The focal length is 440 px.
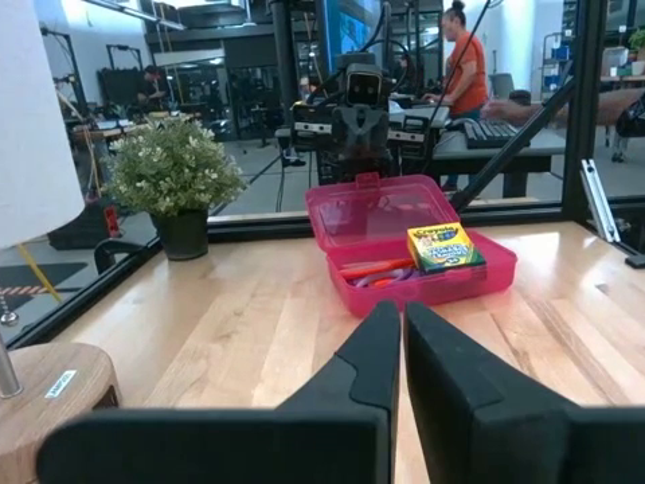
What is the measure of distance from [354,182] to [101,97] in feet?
15.083

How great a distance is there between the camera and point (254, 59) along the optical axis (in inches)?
182.00

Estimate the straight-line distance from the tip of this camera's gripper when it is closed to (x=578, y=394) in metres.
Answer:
0.303

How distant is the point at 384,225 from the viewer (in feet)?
2.112

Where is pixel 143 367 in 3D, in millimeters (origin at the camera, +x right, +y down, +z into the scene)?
(-173, 122, 436)

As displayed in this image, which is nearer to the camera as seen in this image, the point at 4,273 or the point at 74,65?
the point at 4,273

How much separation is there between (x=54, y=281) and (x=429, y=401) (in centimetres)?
350.6

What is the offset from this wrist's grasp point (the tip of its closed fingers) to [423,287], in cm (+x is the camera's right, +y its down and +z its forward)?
(9.3, 3.0, 36.8)

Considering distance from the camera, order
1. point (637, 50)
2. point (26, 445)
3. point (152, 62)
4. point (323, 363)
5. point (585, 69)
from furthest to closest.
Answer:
point (152, 62)
point (637, 50)
point (585, 69)
point (323, 363)
point (26, 445)

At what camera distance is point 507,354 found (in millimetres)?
387

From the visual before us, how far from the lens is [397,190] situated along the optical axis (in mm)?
686

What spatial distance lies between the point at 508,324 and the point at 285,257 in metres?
0.358

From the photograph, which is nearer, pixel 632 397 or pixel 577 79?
pixel 632 397

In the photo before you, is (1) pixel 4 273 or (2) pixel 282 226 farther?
(1) pixel 4 273

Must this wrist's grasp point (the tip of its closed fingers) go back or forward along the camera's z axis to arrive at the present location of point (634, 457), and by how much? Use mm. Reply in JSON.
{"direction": "back", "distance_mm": 74}

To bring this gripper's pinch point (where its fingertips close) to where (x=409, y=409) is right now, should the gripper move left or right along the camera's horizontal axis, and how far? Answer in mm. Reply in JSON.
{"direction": "right", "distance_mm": 49}

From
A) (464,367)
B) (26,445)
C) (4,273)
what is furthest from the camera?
(4,273)

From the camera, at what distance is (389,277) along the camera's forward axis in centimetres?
53.2

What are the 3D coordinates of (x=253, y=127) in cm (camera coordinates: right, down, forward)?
(-72.8, -122.8, 474.6)

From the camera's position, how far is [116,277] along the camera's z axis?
65.0 centimetres

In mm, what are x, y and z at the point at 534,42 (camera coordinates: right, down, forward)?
(2067, -1952, 4065)

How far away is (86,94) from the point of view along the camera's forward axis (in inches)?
173.17

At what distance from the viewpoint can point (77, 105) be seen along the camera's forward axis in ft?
14.071

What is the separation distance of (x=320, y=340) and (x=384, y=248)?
198 mm

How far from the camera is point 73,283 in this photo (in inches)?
119.54

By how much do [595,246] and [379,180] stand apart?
1.108ft

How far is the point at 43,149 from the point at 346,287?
0.294m
